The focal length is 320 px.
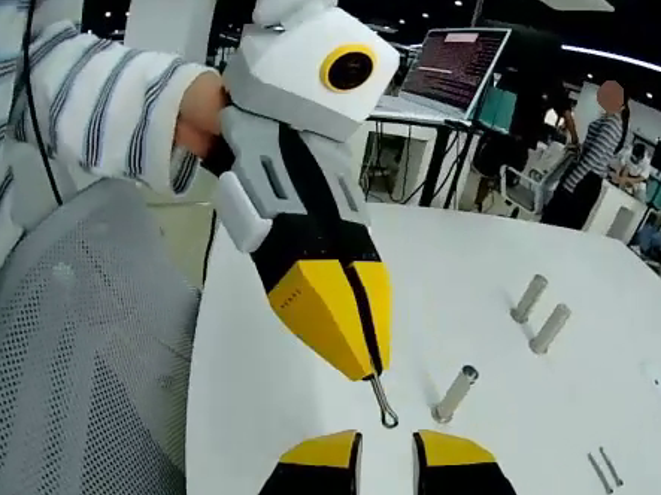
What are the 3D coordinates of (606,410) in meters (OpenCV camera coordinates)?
(0.310, 0.175, 0.218)

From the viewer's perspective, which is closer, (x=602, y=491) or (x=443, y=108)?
(x=602, y=491)

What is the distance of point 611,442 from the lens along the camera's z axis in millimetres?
181

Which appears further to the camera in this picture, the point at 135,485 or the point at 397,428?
the point at 397,428

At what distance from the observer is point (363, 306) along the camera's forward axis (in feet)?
0.408

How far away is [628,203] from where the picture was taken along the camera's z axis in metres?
2.311

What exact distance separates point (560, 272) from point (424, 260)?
11.51 inches

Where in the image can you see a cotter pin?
(384, 403)

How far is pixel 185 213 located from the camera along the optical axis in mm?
2036

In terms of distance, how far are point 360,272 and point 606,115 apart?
6.867ft

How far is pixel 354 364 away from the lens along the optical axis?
106 millimetres

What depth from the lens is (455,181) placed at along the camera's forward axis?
5.825ft

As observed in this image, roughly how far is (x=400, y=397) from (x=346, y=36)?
10.22 inches

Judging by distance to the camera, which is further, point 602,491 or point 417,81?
point 417,81

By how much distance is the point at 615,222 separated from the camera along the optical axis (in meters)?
2.488

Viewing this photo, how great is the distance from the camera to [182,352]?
0.273 meters

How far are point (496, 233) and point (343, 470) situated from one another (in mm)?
593

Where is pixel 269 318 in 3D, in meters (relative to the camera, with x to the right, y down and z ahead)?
(-0.063, 0.070, 0.309)
